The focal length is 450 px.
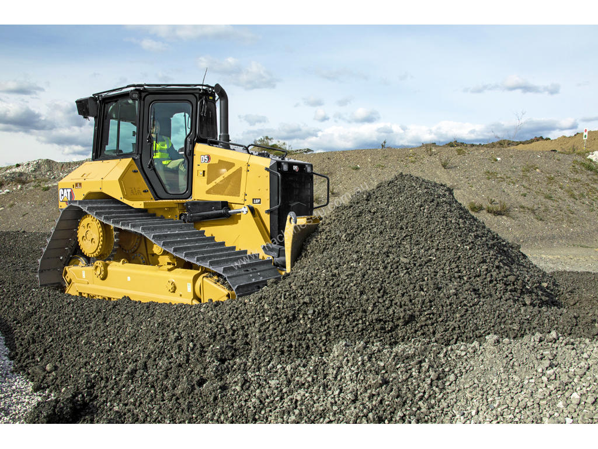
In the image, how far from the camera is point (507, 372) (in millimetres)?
3820

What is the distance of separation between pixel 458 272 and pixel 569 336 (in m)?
1.21

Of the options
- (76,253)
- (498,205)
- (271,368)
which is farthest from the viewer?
(498,205)

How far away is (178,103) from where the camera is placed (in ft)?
22.2

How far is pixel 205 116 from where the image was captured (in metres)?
6.80

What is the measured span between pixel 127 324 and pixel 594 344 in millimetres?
4964

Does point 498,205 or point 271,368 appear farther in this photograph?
point 498,205

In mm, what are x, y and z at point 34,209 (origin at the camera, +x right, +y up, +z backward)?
(-13055, 763, -21938)

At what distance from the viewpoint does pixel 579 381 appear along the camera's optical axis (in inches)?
141

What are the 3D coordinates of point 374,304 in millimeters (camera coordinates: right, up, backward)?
(773, -821, -4551)

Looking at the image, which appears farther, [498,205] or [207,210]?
[498,205]

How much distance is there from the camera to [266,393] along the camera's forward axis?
3.91m

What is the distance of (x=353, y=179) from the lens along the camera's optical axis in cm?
2039

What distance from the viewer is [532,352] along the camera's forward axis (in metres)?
3.96

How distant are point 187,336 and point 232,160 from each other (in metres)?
2.69

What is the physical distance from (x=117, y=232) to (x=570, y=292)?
6716mm

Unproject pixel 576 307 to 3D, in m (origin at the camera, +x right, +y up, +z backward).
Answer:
(3.53, -1.06, -5.67)

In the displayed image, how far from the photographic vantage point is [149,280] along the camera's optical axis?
6316 mm

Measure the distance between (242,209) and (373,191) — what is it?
1898 mm

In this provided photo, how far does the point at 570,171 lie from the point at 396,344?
2069 cm

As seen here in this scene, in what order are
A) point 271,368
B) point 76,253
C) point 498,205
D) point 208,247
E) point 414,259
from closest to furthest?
point 271,368
point 414,259
point 208,247
point 76,253
point 498,205

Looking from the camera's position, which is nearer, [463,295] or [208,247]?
[463,295]

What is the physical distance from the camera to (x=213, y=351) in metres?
4.44
